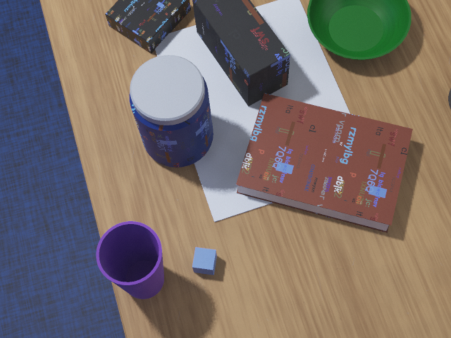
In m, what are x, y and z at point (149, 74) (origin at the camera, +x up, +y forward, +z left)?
(0.104, 0.831, 0.084)

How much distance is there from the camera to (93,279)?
1541 mm

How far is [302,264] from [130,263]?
20.0 cm

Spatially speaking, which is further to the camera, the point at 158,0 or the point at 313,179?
the point at 158,0

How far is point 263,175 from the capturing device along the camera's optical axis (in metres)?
0.89

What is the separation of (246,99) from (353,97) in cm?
13.7

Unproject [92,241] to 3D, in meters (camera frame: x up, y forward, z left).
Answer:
(-0.152, 1.572, 0.277)

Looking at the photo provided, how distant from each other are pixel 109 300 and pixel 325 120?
777 mm

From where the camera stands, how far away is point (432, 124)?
3.089 ft

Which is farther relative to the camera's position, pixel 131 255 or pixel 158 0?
pixel 158 0

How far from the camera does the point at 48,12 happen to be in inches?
40.44

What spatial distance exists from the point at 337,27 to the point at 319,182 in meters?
0.23

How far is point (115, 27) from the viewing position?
100.2 centimetres

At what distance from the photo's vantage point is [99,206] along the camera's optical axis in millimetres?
917

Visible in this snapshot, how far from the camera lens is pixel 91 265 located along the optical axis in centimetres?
155.2

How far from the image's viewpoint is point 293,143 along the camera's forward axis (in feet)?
2.97

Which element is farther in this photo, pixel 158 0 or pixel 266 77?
pixel 158 0

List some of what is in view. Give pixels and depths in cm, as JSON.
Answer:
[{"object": "bowl", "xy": [359, 26], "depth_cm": 99.5}, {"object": "box", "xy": [243, 46], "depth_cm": 90.3}]
